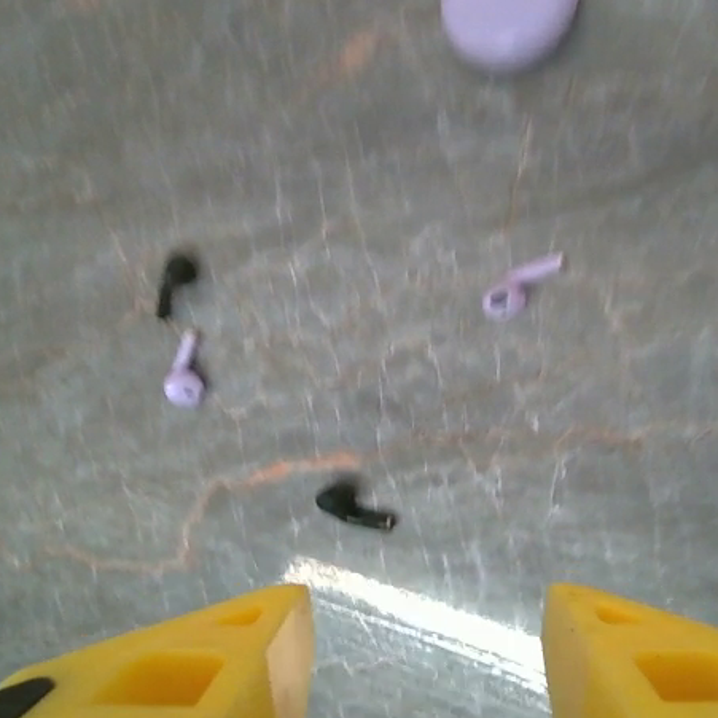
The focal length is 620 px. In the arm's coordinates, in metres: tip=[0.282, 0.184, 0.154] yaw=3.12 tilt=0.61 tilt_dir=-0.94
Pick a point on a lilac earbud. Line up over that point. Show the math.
Lilac earbud: pixel (182, 381)
Where the gripper would land: (580, 484)
Error right in the image ≈ -0.172 m
Error up in the image ≈ 0.037 m
Image right, in the arm's axes = (cos(yaw), sin(yaw)) = (cos(3.12), sin(3.12)) = (-1.000, 0.022)
Image up, in the arm's axes = (-sin(yaw), cos(yaw)) = (-0.022, -1.000)
Move = error right · image right + error up · image up = -0.172 · (-1.000, 0.022) + 0.037 · (-0.022, -1.000) = (0.171, -0.041) m
Target = tip + move = (0.282, 0.184) + (0.171, -0.041) = (0.453, 0.143) m
Length of the move = √(0.171² + (-0.041)²) = 0.176 m
Already lined up (within 0.02 m)? 0.176 ≥ 0.02, so no
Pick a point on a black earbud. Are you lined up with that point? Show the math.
Black earbud: pixel (355, 510)
Where the gripper would land: (580, 484)
Error right in the image ≈ -0.089 m
Error up in the image ≈ -0.015 m
Image right, in the arm's axes = (cos(yaw), sin(yaw)) = (cos(3.12), sin(3.12)) = (-1.000, 0.022)
Image up, in the arm's axes = (-sin(yaw), cos(yaw)) = (-0.022, -1.000)
Move = error right · image right + error up · image up = -0.089 · (-1.000, 0.022) + (-0.015) · (-0.022, -1.000) = (0.089, 0.013) m
Target = tip + move = (0.282, 0.184) + (0.089, 0.013) = (0.371, 0.197) m
Length of the move = √(0.089² + 0.013²) = 0.090 m
Lined up (within 0.02 m)? 0.090 ≥ 0.02, so no
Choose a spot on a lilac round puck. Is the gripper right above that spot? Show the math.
Lilac round puck: pixel (510, 24)
Where the gripper would land: (580, 484)
Error right in the image ≈ -0.019 m
Error up in the image ≈ 0.160 m
Image right, in the arm's axes = (cos(yaw), sin(yaw)) = (cos(3.12), sin(3.12)) = (-1.000, 0.022)
Image up, in the arm's axes = (-sin(yaw), cos(yaw)) = (-0.022, -1.000)
Move = error right · image right + error up · image up = -0.019 · (-1.000, 0.022) + 0.160 · (-0.022, -1.000) = (0.015, -0.160) m
Target = tip + move = (0.282, 0.184) + (0.015, -0.160) = (0.297, 0.024) m
Length of the move = √(0.015² + (-0.160)²) = 0.161 m
Lined up (within 0.02 m)? 0.161 ≥ 0.02, so no
